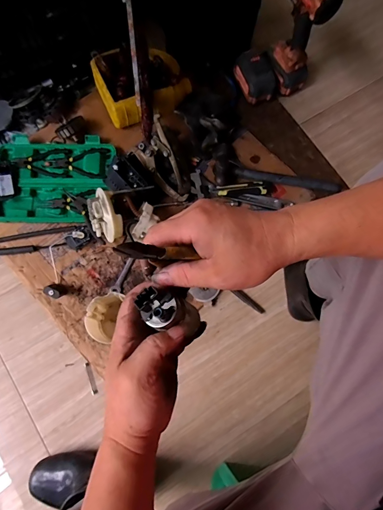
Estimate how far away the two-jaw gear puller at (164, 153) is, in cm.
77.6
